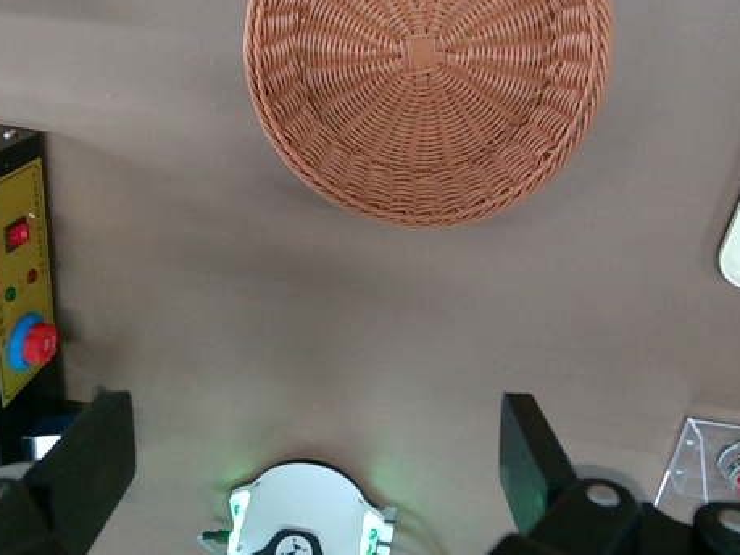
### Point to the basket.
(x=428, y=55)

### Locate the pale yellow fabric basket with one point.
No pale yellow fabric basket visible.

